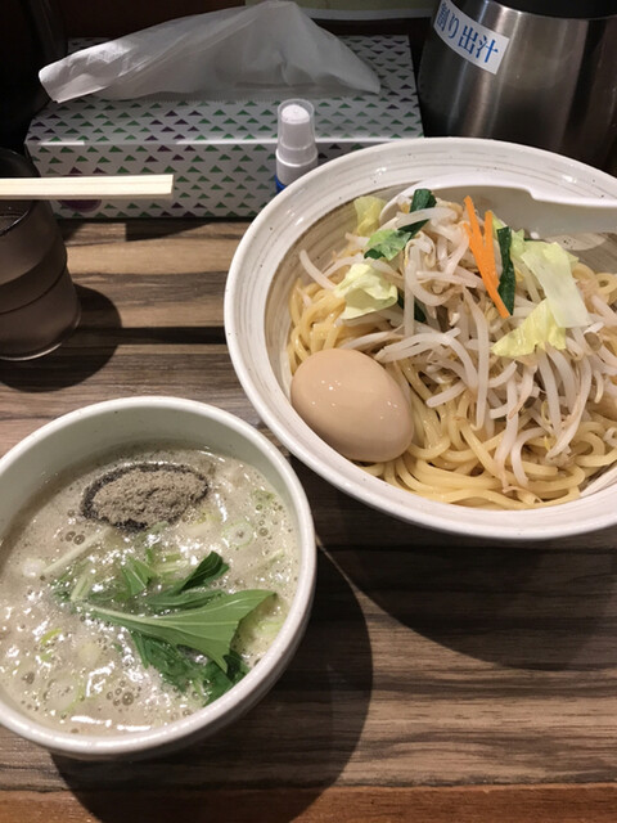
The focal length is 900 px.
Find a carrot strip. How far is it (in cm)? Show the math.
Location: (485, 253)
Edges: (468, 196), (501, 316)
Span in pixels = √((501 − 468)² + (316 − 196)²) = 124 px
True span ≈ 5.9 cm
Depth = focal length × true span / span in pixels = 900 × 5.9 / 124 = 42.8 cm
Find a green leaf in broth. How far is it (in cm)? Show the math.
Location: (193, 623)
Edges: (89, 615), (270, 596)
Span in pixels = √((270 − 89)² + (615 − 596)²) = 182 px
True span ≈ 7.0 cm
Depth = focal length × true span / span in pixels = 900 × 7.0 / 182 = 34.6 cm
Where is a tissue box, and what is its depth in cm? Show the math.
Location: (215, 139)
Edges: (37, 166), (415, 104)
Span in pixels = √((415 − 37)² + (166 − 104)²) = 383 px
True span ≈ 22.5 cm
Depth = focal length × true span / span in pixels = 900 × 22.5 / 383 = 52.9 cm
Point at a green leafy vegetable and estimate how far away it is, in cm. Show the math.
Location: (170, 616)
Edges: (67, 570), (244, 668)
Span in pixels = √((244 − 67)² + (668 − 570)²) = 202 px
True span ≈ 7.8 cm
Depth = focal length × true span / span in pixels = 900 × 7.8 / 202 = 34.8 cm
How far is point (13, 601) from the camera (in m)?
0.356
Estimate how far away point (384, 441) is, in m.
0.398
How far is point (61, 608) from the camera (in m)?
0.355
